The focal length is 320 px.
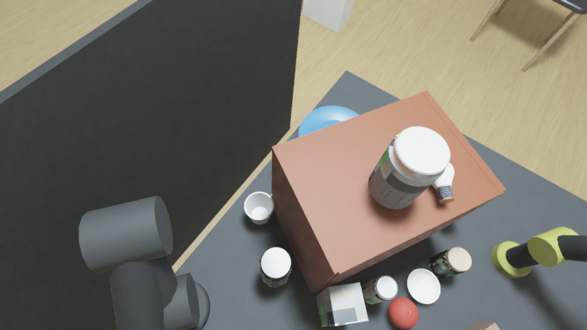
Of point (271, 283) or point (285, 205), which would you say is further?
point (271, 283)

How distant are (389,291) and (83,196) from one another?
71.3 centimetres

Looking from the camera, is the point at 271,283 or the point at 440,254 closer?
the point at 271,283

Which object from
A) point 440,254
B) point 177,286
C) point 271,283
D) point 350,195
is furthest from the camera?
point 440,254

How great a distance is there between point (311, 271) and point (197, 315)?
0.846 ft

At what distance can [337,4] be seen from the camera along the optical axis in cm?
198.3

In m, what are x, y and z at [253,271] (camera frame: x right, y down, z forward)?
(-0.103, 0.278, 0.841)

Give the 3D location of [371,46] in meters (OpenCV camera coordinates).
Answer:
(0.512, -0.774, 2.107)

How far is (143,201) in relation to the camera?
553 mm

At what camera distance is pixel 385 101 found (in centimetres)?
112.5

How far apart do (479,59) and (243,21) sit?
1.872 metres

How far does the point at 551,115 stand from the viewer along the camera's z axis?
193.6 centimetres

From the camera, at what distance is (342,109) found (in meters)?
1.082

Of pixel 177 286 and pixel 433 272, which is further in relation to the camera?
pixel 433 272

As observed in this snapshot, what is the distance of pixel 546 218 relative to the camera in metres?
0.961

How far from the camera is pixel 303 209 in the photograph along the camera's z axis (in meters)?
0.573

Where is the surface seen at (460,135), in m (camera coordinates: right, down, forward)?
(0.346, -0.062, 0.668)

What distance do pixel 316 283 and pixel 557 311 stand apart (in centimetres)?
66.3

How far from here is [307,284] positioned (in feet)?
2.726

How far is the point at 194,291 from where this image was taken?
702 mm

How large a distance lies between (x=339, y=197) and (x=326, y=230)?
0.224 feet

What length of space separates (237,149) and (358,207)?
82.0 cm

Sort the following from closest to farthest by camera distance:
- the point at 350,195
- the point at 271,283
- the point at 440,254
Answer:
the point at 350,195 → the point at 271,283 → the point at 440,254
